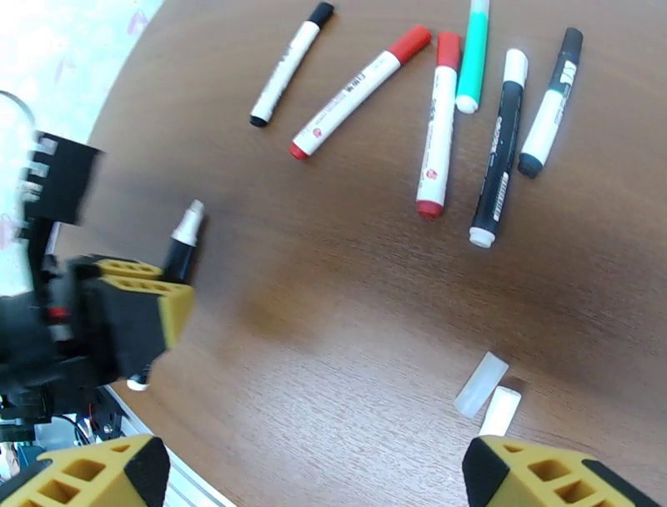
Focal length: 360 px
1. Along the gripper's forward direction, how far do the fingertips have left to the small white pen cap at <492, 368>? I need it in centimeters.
approximately 7.3 cm
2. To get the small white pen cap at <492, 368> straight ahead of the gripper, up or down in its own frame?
down
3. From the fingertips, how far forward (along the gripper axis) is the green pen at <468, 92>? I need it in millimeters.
approximately 161 mm
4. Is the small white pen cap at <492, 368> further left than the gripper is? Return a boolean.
false
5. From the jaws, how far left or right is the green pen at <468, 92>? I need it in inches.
right by 3.5 in
